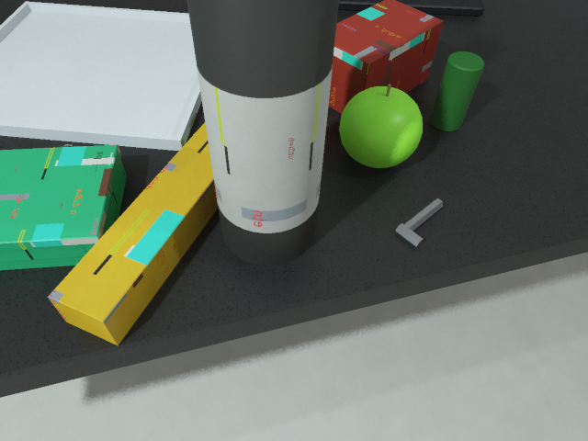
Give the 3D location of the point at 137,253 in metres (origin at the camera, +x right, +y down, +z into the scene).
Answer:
(-0.106, 0.022, 0.308)

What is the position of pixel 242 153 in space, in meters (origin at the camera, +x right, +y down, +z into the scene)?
(-0.030, -0.038, 0.262)

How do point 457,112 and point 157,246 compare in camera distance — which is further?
point 457,112

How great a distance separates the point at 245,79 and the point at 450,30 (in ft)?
1.522

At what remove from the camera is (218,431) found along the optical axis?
2.902ft

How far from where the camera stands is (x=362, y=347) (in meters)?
1.004

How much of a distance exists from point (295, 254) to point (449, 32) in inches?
16.16

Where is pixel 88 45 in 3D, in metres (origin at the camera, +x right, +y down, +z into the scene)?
(-0.242, -0.206, 0.535)

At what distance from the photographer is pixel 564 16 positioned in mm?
623

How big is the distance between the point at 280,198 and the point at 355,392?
0.760 m

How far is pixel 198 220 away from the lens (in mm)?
354

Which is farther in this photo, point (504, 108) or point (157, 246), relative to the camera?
point (504, 108)

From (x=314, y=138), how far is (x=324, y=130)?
1.6 centimetres

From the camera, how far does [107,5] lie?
60.8cm

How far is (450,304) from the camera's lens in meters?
1.079

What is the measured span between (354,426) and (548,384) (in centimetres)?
42.8

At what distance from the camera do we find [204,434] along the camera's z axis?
2.890ft

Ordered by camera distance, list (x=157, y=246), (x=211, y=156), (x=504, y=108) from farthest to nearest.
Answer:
(x=504, y=108)
(x=157, y=246)
(x=211, y=156)

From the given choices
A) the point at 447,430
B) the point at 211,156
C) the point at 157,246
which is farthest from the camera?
the point at 447,430

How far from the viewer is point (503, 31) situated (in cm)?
59.0

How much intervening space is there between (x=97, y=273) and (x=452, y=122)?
0.345 meters

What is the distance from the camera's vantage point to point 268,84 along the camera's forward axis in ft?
0.736
